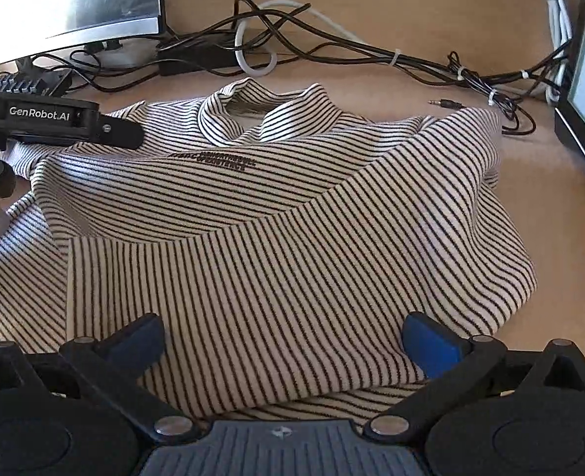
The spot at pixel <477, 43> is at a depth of 334 mm.
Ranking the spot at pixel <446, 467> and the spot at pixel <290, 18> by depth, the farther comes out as the spot at pixel <290, 18>.
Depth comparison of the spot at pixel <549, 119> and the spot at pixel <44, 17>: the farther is the spot at pixel <549, 119>.
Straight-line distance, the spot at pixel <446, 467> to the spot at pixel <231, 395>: 86 mm.
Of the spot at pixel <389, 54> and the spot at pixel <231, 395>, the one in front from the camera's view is the spot at pixel <231, 395>.
